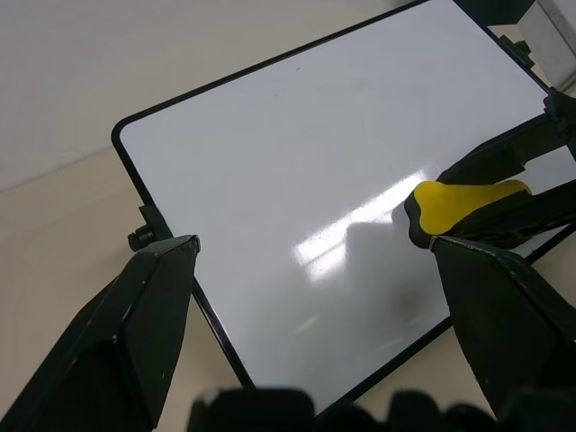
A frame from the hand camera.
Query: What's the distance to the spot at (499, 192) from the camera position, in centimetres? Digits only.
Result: 19.8
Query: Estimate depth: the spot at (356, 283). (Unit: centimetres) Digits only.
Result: 18.7
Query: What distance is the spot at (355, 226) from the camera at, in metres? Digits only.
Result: 0.200
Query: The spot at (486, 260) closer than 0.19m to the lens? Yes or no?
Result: yes
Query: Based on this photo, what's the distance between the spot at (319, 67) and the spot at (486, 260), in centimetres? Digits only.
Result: 19.9
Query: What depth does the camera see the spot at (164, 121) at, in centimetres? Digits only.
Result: 21.4
